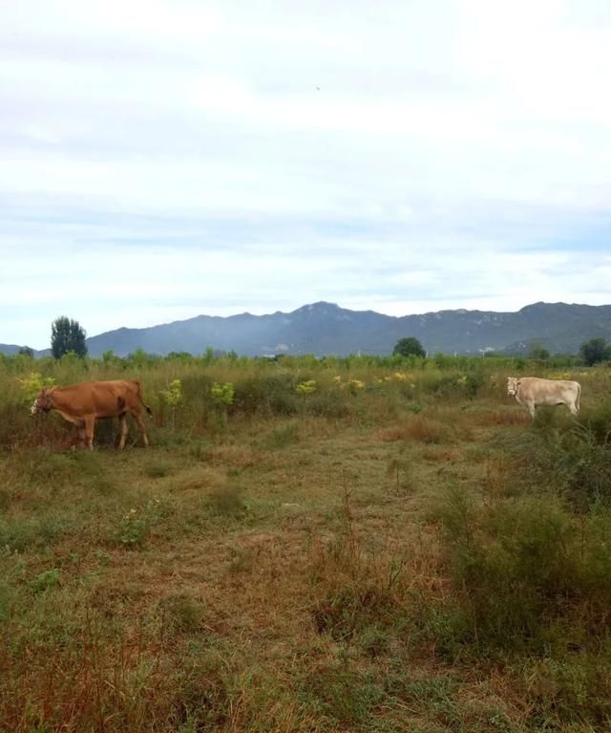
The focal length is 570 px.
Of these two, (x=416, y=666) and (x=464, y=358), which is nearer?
(x=416, y=666)

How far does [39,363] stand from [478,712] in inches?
495

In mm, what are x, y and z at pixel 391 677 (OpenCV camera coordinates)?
(468, 1679, 3061)

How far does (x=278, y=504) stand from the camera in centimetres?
624

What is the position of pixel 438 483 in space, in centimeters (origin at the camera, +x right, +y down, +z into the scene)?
(165, 144, 701)

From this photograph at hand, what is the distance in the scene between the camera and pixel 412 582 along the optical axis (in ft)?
12.8

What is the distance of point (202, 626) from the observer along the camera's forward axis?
142 inches

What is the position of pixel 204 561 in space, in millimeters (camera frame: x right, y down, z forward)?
(-844, 1633, 4742)

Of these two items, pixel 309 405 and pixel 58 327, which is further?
pixel 58 327

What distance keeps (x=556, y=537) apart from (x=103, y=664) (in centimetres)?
279

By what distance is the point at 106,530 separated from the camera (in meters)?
5.23

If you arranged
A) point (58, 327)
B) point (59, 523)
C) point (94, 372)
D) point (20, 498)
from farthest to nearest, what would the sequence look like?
point (58, 327)
point (94, 372)
point (20, 498)
point (59, 523)

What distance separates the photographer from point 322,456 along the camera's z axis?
879 centimetres

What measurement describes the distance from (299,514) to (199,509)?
1061 mm

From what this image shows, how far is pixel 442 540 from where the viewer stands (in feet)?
14.8

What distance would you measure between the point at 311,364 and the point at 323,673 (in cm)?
1477

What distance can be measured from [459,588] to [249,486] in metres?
3.85

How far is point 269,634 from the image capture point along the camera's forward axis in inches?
139

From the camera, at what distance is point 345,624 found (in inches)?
143

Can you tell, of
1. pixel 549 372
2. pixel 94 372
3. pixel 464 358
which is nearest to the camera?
pixel 94 372

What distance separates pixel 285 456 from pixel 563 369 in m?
18.5

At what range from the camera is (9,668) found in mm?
2918

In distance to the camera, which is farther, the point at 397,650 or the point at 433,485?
the point at 433,485
